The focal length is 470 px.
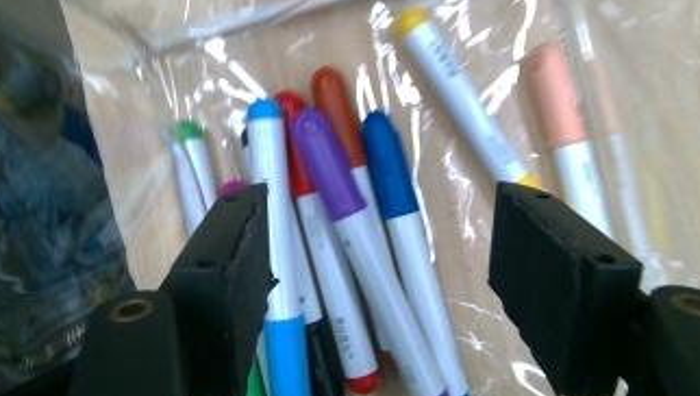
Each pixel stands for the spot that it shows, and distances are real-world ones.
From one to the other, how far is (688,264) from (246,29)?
23.6 centimetres

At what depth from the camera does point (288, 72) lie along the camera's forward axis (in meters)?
0.219

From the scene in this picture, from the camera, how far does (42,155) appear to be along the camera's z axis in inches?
10.31

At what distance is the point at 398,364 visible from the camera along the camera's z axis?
199mm

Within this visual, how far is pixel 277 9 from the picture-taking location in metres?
0.216

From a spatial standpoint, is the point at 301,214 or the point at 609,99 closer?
the point at 301,214

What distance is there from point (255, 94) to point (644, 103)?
18.6cm

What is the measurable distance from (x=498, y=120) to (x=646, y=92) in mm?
74

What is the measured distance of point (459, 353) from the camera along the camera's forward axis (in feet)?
0.725

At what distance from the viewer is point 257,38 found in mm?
218

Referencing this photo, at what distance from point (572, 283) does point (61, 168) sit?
27.4 cm

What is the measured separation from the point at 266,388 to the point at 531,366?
0.121 meters

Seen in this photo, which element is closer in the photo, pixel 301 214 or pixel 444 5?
pixel 301 214

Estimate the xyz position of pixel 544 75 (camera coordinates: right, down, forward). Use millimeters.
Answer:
(91, -58, 222)

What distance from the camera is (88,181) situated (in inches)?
10.29

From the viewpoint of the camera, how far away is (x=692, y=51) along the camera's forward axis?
0.230m

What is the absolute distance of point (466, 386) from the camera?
0.204m

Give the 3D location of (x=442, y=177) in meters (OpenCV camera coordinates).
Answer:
(0.043, -0.010, 0.222)

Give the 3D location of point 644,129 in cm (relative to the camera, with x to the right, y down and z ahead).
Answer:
(14.2, -3.3, 22.8)

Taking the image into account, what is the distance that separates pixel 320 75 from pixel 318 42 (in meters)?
0.023
